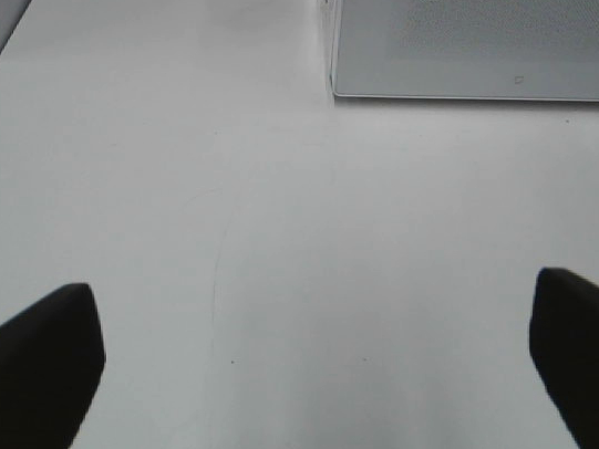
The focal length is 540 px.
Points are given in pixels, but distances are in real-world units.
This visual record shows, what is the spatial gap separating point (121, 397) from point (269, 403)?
9.7cm

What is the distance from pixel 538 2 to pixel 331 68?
0.622 feet

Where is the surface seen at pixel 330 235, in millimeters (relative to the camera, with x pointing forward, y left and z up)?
(449, -26, -9)

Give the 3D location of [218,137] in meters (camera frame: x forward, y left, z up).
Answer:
(0.515, 0.076, 0.082)

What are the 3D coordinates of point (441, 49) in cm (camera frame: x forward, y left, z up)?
(48.3, -12.8, 15.9)

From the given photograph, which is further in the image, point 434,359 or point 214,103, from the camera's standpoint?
point 214,103

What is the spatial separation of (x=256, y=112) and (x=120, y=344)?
25.5cm

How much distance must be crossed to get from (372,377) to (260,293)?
102mm

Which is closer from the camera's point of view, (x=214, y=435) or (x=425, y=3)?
(x=214, y=435)

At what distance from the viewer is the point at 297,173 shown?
19.24 inches

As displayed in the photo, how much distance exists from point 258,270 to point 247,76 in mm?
238

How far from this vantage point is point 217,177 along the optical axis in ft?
1.595

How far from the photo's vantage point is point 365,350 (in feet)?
1.282

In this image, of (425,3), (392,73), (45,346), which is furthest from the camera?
(392,73)

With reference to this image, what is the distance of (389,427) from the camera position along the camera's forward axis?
36.0 cm

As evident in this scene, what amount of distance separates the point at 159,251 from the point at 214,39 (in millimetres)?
285

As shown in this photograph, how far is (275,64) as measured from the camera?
0.582 m

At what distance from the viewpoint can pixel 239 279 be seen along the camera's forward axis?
0.425 meters

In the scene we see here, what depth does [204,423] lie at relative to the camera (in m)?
0.362

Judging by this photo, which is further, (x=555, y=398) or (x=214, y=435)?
(x=214, y=435)

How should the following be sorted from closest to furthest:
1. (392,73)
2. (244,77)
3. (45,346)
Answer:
1. (45,346)
2. (392,73)
3. (244,77)

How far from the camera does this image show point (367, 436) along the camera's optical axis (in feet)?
1.170

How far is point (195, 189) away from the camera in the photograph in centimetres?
47.7
